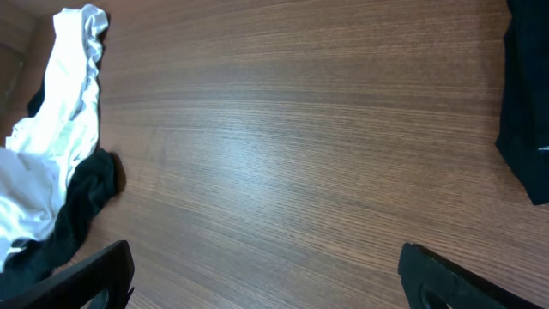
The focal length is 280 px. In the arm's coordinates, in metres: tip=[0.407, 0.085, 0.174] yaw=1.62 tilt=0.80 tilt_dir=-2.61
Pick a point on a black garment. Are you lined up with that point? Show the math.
Black garment: pixel (523, 137)
Spot straight below the gripper: (360, 239)
Error right in the picture: about 0.125 m
Error up in the picture: about 0.073 m
Picture right, in the arm's axes = (cos(yaw), sin(yaw)) = (cos(1.62), sin(1.62)) = (-0.049, 0.999)
Picture up, in the arm's axes = (-sin(yaw), cos(yaw)) = (-0.999, -0.049)
Move = error right * picture right + error up * picture up = 0.125 * (-0.049, 0.999) + 0.073 * (-0.999, -0.049) = (-0.079, 0.121) m
Target = tip + move = (0.407, 0.085) + (-0.079, 0.121) = (0.328, 0.206) m
Length of the move = sqrt((-0.079)^2 + 0.121^2) = 0.145 m
Lined up (within 0.02 m)? 0.145 >= 0.02, so no
